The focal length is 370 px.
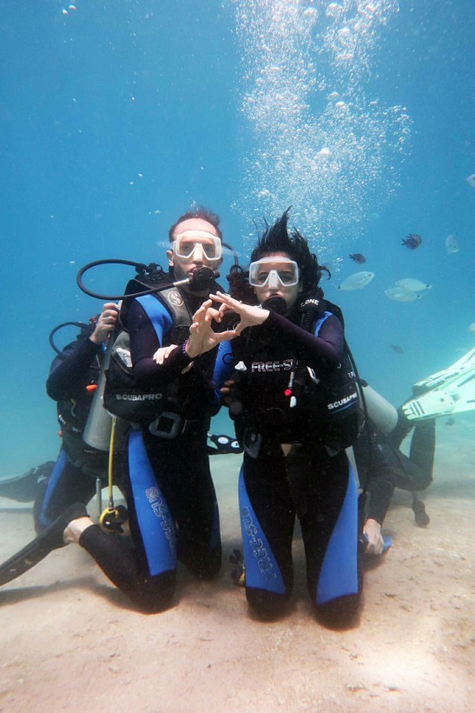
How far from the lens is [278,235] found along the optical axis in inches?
138

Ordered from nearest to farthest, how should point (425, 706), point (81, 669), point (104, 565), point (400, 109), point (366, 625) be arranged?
1. point (425, 706)
2. point (81, 669)
3. point (366, 625)
4. point (104, 565)
5. point (400, 109)

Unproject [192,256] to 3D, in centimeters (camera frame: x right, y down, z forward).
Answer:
(-44, -97, 352)

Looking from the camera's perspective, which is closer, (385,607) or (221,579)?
(385,607)

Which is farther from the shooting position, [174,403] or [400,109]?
[400,109]

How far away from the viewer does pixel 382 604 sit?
276 centimetres

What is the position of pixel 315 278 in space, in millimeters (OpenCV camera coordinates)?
(747, -742, 3490)

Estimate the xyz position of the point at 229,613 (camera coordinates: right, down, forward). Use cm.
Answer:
(-6, 197, 280)

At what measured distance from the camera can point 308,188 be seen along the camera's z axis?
37844 millimetres

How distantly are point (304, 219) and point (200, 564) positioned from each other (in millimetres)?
47268

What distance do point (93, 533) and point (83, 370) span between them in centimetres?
179

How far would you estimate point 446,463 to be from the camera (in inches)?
357

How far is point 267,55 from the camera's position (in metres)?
22.1

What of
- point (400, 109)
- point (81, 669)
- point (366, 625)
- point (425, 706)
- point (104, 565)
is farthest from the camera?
point (400, 109)

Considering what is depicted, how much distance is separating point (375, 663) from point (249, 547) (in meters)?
1.12

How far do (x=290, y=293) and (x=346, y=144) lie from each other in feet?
117

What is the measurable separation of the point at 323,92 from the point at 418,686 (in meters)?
33.2

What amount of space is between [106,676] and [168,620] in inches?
27.9

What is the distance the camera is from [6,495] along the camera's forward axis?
7262 millimetres

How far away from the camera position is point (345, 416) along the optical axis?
2969 millimetres

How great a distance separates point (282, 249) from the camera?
11.3ft

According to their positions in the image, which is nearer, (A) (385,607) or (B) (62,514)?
(A) (385,607)

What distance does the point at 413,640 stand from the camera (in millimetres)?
2303
